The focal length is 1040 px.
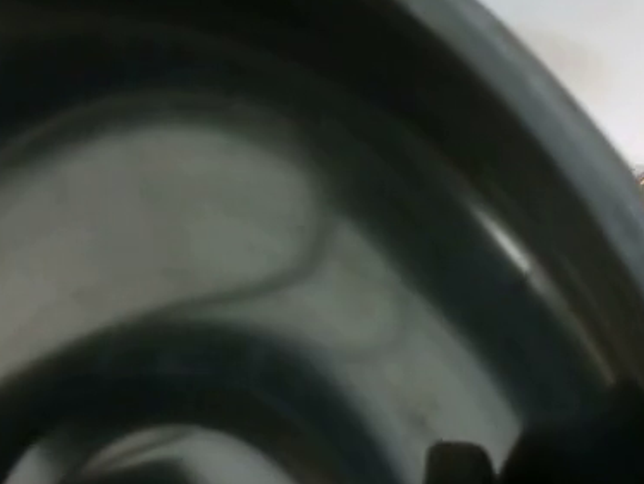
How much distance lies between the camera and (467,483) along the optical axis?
0.329 ft

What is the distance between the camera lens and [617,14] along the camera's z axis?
1.652ft

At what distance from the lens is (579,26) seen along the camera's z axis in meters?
0.502

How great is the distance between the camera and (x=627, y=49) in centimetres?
53.6

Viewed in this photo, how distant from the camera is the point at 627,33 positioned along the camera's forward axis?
52.3cm
